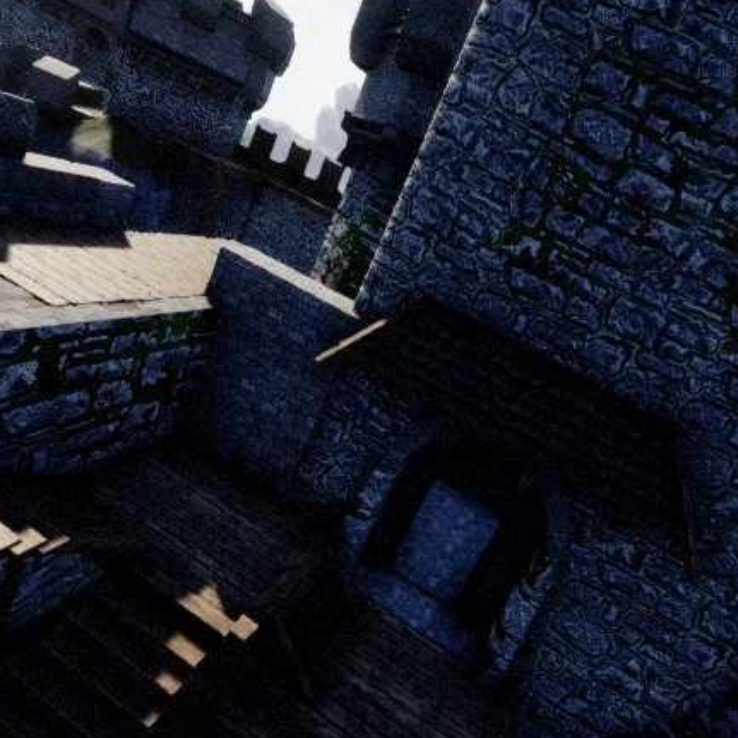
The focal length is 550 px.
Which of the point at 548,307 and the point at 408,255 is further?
the point at 408,255

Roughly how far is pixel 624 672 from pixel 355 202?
12492 millimetres

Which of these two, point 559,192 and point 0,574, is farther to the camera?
point 0,574

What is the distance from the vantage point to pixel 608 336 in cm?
813

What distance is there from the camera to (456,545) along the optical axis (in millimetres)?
13151

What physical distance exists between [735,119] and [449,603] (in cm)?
964

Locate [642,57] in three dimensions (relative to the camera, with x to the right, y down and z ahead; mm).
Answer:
(3801, -4320, 7361)

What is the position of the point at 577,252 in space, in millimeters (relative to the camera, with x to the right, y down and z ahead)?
(3161, -1763, 8093)

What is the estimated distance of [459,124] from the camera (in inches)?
330

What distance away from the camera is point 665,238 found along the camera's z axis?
764 cm

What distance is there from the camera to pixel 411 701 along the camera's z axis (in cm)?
866

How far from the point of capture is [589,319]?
819cm

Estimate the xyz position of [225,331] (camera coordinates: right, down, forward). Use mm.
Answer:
(-2684, -722, 10463)

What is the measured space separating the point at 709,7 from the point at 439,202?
434cm

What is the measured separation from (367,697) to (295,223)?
70.4 feet

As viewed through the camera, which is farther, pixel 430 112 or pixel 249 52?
pixel 249 52

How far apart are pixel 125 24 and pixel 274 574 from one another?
23.4m

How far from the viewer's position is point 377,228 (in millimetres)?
14239

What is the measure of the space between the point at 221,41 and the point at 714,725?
2689cm

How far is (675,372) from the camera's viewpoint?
788cm

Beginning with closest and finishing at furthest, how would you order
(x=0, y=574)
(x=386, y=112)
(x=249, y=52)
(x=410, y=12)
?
1. (x=0, y=574)
2. (x=410, y=12)
3. (x=386, y=112)
4. (x=249, y=52)

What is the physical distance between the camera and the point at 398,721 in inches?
325

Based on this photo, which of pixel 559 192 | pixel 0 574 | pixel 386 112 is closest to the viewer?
pixel 559 192
